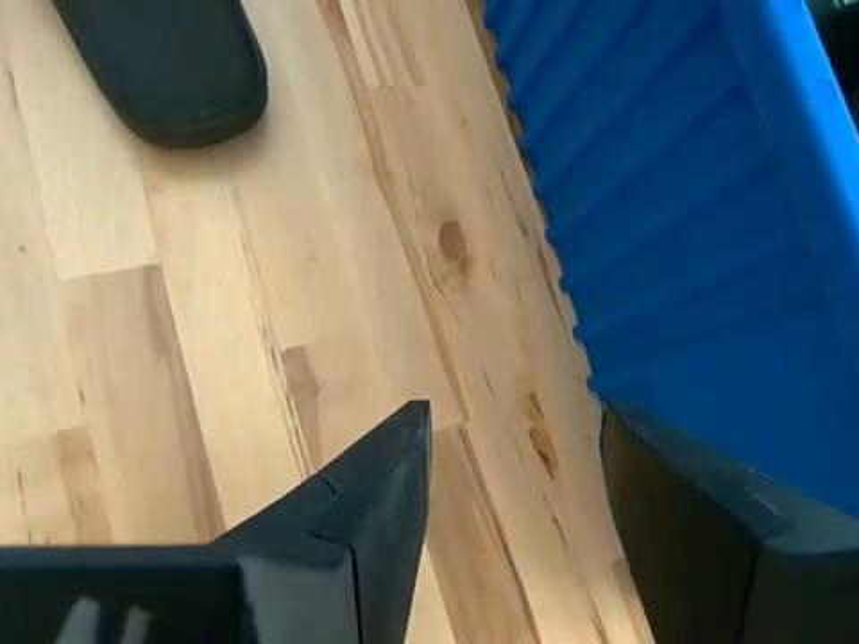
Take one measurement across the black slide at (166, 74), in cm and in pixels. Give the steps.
True size ≈ 8.4 cm
Opposite edges: (92, 74), (267, 74)
Size in pixels = 267 - 92 = 175 px
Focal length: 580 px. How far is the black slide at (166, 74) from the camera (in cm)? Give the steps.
Depth = focal length · true size / size in pixels = 580 · 8.4 / 175 = 27.8 cm
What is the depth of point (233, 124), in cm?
29.8
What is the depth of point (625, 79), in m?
0.269
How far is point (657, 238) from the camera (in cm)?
26.7
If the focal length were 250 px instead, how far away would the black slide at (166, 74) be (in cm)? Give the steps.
Depth = focal length · true size / size in pixels = 250 · 8.4 / 175 = 12.0 cm
